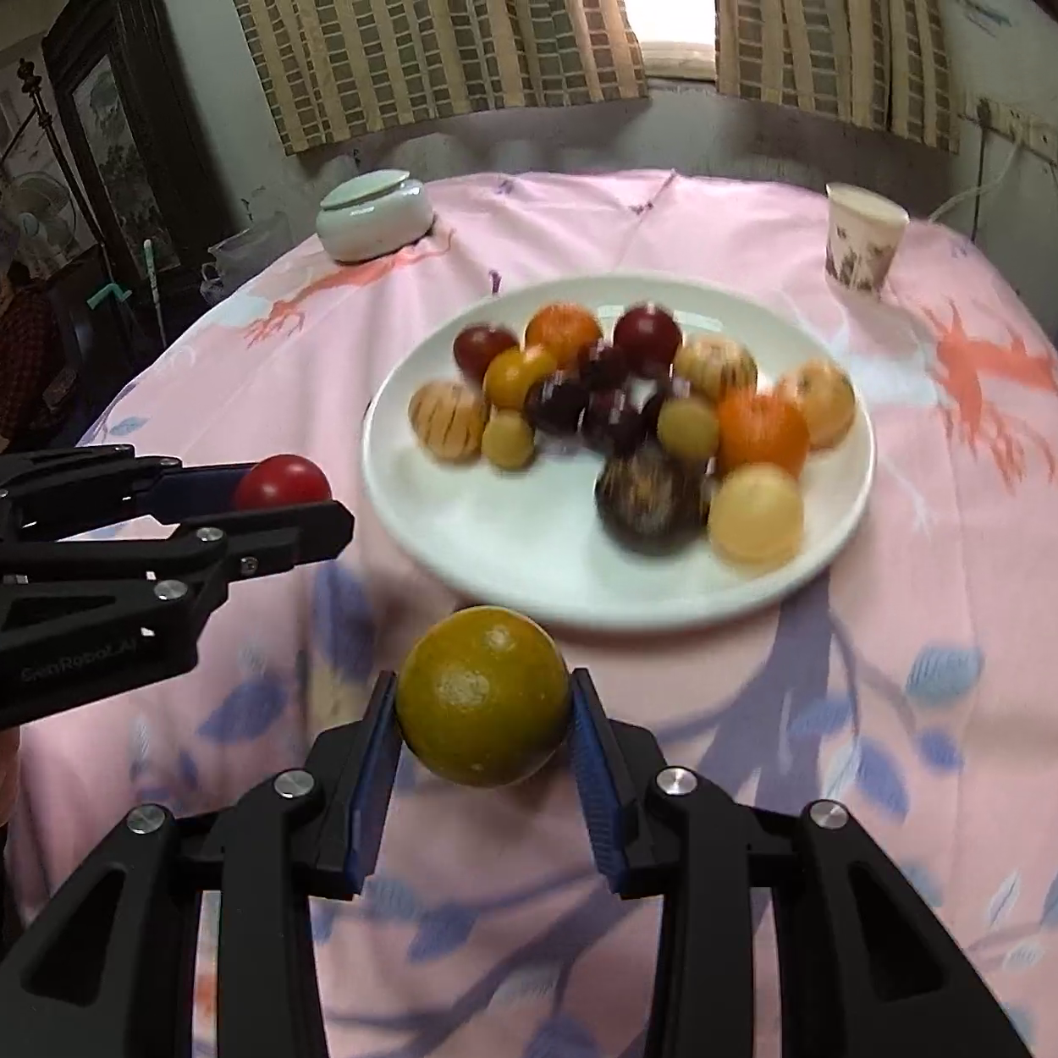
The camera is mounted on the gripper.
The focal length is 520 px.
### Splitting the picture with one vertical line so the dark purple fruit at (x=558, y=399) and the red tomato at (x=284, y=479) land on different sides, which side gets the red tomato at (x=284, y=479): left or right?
left

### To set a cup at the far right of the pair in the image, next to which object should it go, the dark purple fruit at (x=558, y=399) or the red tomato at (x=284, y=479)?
the dark purple fruit

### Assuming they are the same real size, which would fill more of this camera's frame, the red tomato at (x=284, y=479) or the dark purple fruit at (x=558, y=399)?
the red tomato

